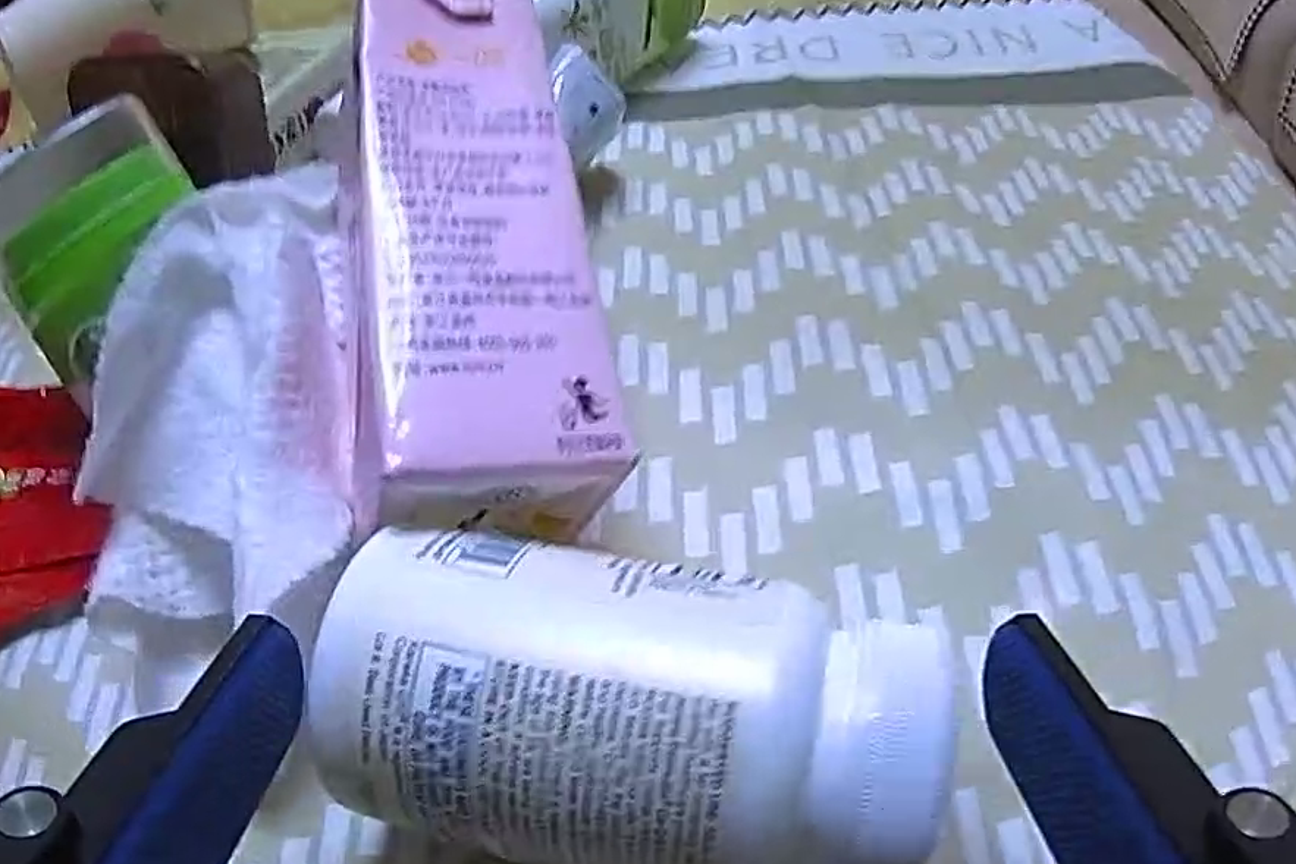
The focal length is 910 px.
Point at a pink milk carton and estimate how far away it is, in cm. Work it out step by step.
Position in the image: (471, 245)
Edge pixels: (362, 265), (586, 234)
Size in pixels = √((586 − 362)² + (265 − 234)²) = 226 px
Real size ≈ 3.9 cm
Distance = focal length × real size ÷ size in pixels = 910 × 3.9 ÷ 226 = 15.7 cm
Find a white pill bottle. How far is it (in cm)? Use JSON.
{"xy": [589, 718], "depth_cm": 10.5}
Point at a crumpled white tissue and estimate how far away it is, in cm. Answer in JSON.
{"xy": [210, 364], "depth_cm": 15.7}
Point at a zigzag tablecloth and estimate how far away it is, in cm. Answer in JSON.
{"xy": [1017, 335], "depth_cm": 20.8}
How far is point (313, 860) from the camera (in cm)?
13.1
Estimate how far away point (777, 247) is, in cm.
23.8
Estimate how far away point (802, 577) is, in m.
0.166
